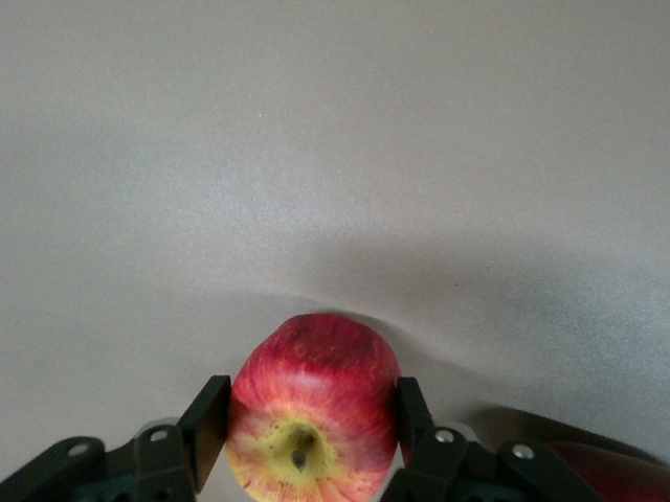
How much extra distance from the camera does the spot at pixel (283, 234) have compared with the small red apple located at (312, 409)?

Approximately 68 mm

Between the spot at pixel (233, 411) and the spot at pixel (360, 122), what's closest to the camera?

The spot at pixel (233, 411)

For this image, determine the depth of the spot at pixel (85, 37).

Approximately 208 mm

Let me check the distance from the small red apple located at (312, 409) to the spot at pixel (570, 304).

Approximately 130 mm

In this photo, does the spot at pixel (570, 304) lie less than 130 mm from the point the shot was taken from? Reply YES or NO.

NO

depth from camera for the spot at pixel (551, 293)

Approximately 187 mm

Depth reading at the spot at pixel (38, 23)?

Approximately 211 mm

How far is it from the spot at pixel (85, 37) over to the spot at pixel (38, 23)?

Approximately 27 mm

